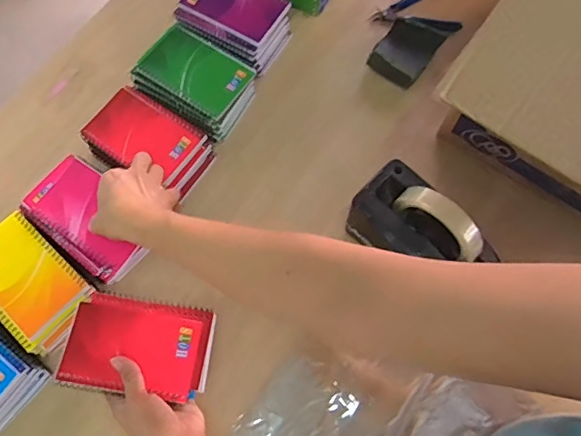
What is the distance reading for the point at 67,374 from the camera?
49.4 cm

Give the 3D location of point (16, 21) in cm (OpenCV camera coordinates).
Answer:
(-117.2, -84.0, 212.4)

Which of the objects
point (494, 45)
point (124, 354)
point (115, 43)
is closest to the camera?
point (494, 45)

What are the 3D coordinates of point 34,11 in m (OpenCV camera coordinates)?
(-1.106, -0.895, 2.149)

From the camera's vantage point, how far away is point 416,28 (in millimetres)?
710

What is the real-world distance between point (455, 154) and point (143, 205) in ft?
1.389

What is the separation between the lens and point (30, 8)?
2171 millimetres

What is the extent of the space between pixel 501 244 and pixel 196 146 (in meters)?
0.398

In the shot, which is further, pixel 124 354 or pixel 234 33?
pixel 234 33

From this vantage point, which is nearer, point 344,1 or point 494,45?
point 494,45

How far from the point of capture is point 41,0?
7.110 ft

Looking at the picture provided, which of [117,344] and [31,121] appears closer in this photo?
[117,344]

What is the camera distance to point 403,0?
2.563 ft

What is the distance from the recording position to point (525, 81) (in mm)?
402

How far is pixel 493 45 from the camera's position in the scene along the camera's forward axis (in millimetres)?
406

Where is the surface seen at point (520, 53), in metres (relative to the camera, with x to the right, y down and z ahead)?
(0.178, -0.128, 0.405)

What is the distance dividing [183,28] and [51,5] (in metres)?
1.812

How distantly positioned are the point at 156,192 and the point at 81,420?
0.286 metres

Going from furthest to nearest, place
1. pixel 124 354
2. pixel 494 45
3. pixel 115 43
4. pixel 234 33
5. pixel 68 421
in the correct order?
pixel 115 43, pixel 234 33, pixel 68 421, pixel 124 354, pixel 494 45

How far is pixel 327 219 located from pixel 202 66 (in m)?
0.251

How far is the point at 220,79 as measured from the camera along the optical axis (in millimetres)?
642

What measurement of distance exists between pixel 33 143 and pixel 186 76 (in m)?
0.251

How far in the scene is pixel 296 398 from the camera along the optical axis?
57.1 centimetres
